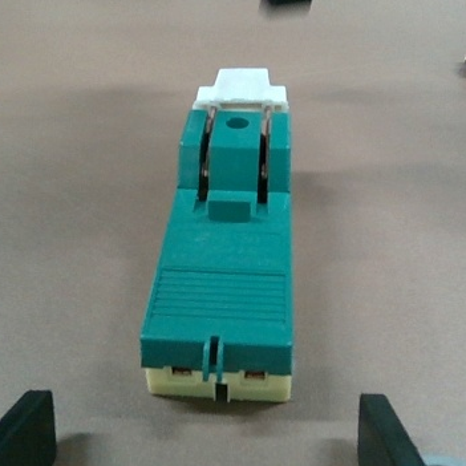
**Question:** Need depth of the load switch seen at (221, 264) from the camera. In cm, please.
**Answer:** Looks like 16.5 centimeters.

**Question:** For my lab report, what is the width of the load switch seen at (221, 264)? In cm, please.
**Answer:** My estimate is 4.3 centimeters.

